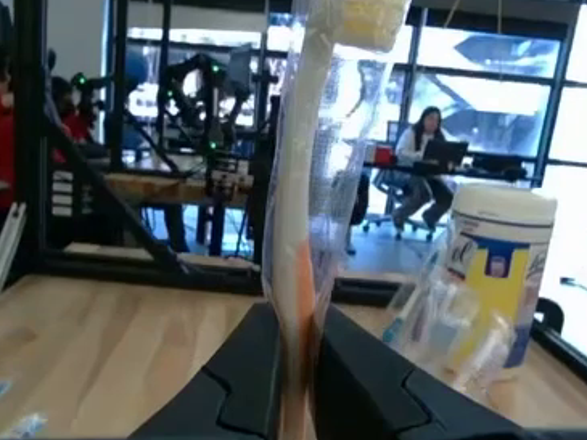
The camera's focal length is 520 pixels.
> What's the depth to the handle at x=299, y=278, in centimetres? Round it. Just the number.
10
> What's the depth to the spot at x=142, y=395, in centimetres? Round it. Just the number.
47
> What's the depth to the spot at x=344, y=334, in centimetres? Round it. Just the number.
9
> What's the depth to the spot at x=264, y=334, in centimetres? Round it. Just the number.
9
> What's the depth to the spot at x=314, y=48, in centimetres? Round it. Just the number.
10
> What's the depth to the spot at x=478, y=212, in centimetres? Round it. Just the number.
57
